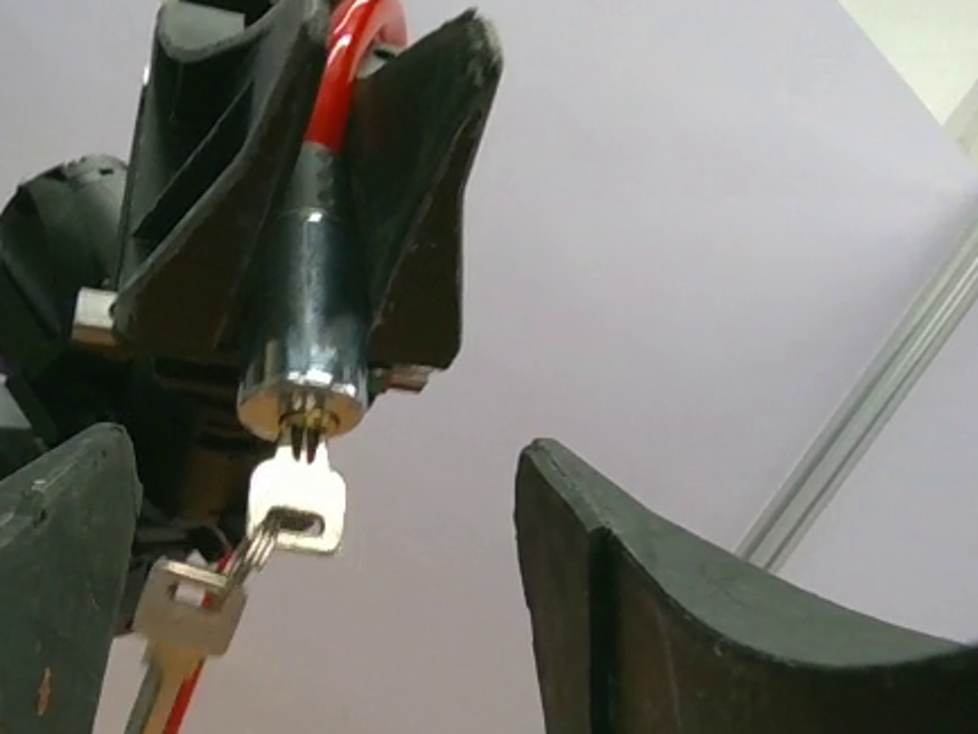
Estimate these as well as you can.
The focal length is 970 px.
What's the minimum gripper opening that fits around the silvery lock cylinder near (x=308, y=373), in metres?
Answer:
0.021 m.
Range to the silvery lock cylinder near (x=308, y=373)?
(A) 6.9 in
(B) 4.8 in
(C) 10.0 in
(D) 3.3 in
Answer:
(A)
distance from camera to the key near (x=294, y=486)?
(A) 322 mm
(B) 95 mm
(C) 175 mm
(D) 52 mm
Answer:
(C)
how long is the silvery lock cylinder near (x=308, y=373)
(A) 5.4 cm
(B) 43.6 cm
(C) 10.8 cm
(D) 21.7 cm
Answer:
(A)
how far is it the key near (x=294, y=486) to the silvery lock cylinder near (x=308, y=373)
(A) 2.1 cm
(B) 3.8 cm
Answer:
(A)
